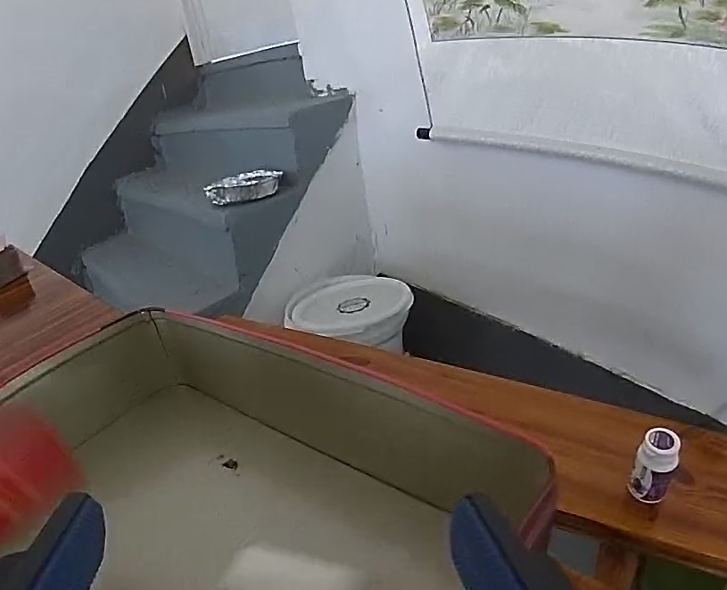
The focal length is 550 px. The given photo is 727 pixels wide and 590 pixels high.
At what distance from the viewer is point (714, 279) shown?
82.4cm

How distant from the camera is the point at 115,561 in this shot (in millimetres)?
198

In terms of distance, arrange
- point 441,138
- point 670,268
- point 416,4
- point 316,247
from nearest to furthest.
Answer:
point 670,268
point 416,4
point 441,138
point 316,247

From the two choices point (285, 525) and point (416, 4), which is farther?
point (416, 4)

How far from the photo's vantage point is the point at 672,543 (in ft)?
1.665

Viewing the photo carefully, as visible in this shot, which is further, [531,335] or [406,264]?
[406,264]

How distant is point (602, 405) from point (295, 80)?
128.8cm

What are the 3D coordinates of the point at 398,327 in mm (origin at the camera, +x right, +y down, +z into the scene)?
(81, 75, 1283)

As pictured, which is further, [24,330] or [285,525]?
[24,330]

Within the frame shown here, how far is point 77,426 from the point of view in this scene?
10.57 inches

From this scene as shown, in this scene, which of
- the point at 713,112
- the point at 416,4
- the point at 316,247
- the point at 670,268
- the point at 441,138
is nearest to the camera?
the point at 713,112

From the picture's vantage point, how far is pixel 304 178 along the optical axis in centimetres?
137.4

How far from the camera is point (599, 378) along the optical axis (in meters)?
1.107

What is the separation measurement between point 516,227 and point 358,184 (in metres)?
0.495

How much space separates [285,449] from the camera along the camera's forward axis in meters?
0.251

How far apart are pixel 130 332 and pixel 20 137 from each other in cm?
179.6

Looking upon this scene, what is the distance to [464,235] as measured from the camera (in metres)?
1.271

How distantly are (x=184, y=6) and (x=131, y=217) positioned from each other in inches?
34.48

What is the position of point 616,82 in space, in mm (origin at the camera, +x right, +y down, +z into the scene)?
(441, -367, 820)

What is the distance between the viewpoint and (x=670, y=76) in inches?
29.12

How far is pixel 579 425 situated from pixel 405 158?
0.819m

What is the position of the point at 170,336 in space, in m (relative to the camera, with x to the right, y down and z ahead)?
(-0.106, 0.022, 0.290)

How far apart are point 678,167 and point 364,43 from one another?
0.785 m
